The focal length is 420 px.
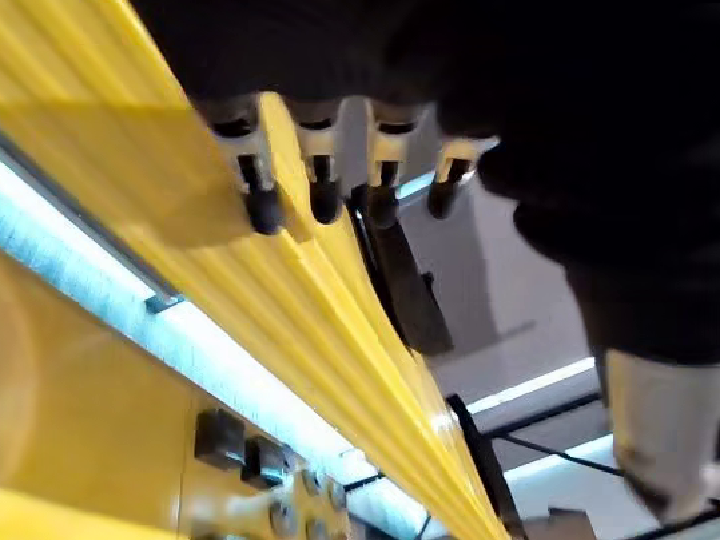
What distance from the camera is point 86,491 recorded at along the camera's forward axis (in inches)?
16.98

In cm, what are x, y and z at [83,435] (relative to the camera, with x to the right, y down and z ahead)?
(-31.6, 18.9, 45.4)

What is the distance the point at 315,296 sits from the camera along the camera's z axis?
194 mm

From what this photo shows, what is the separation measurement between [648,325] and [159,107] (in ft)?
0.459

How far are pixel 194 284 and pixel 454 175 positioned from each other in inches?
4.64

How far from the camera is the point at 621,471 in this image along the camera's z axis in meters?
0.122

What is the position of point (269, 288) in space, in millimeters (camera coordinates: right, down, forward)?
(-41, 8, 188)

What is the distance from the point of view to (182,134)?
0.440ft

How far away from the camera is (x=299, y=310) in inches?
7.81

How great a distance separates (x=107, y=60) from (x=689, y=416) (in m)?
0.177

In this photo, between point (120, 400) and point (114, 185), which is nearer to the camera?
point (114, 185)

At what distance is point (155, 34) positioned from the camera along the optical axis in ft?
0.228

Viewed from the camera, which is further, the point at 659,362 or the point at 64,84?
the point at 64,84

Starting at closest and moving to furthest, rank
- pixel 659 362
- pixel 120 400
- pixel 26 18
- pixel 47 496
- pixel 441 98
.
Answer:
pixel 441 98 → pixel 659 362 → pixel 26 18 → pixel 47 496 → pixel 120 400

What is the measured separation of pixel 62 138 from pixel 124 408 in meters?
0.499

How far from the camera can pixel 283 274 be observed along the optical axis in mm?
167

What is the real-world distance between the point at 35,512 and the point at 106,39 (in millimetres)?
459

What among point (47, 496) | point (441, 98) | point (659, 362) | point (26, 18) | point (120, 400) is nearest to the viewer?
point (441, 98)

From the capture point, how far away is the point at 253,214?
12.7cm

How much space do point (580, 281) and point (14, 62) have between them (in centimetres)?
16.5

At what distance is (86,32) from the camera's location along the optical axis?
120 mm

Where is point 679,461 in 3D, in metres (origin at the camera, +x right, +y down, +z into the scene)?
(0.082, 0.049, 0.106)

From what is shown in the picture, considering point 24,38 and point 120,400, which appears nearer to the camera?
point 24,38
